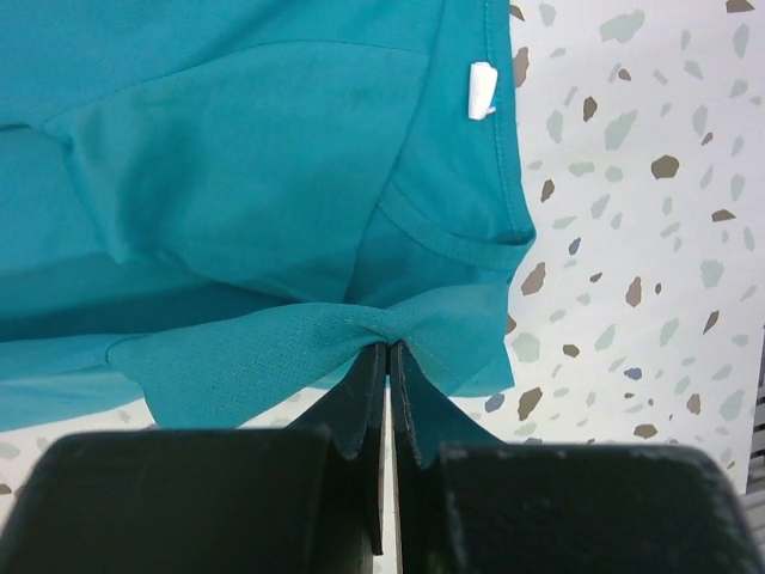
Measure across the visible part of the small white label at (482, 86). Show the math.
True span ≈ 2.7 cm
Edges: (480, 119), (484, 63)
Span in the image = √((484 − 480)² + (119 − 63)²) = 56 px
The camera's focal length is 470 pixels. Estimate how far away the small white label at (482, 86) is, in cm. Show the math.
Distance from the camera = focal length × true span / span in the image = 470 × 2.7 / 56 = 22.7 cm
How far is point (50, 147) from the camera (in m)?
0.210
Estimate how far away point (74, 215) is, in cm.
21.9
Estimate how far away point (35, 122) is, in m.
0.200
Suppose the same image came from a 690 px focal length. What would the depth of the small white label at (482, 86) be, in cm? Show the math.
Distance from the camera = focal length × true span / span in the image = 690 × 2.7 / 56 = 33.3 cm
